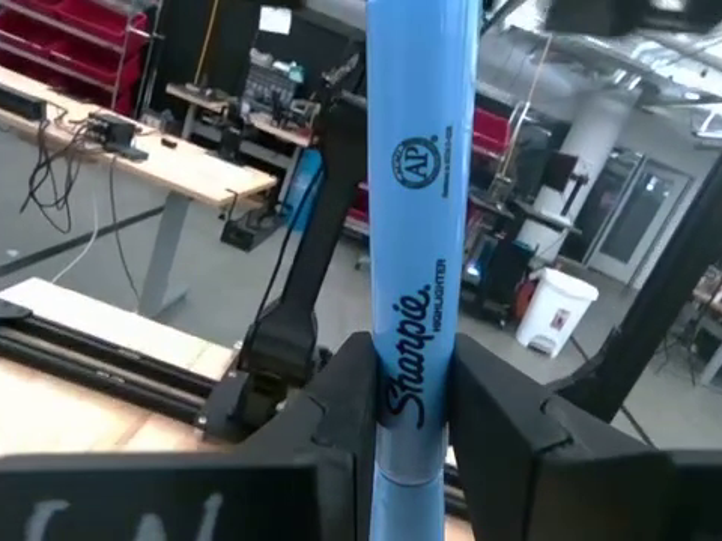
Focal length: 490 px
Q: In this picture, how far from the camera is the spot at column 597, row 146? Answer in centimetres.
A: Maybe 471.5 centimetres.
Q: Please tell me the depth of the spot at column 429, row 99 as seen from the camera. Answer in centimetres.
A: Roughly 7.6 centimetres from the viewpoint.
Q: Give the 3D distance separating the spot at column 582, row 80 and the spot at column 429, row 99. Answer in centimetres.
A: Looks like 529.5 centimetres.
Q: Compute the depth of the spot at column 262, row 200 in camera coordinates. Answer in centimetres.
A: I'd estimate 218.0 centimetres.
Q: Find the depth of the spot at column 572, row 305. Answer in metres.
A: I'd say 3.678 metres.
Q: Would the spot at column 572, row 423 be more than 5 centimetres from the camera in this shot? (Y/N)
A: Y
